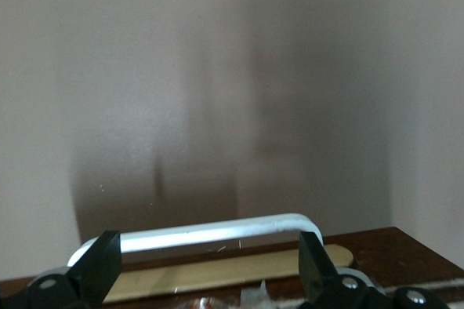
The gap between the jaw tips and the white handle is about 3.9 centimetres.
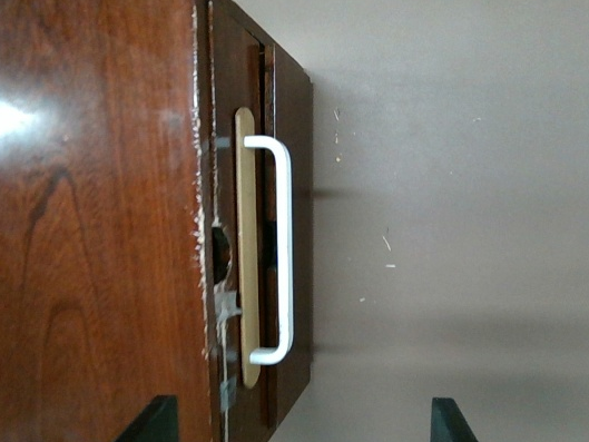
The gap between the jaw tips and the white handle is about 15.8 centimetres.
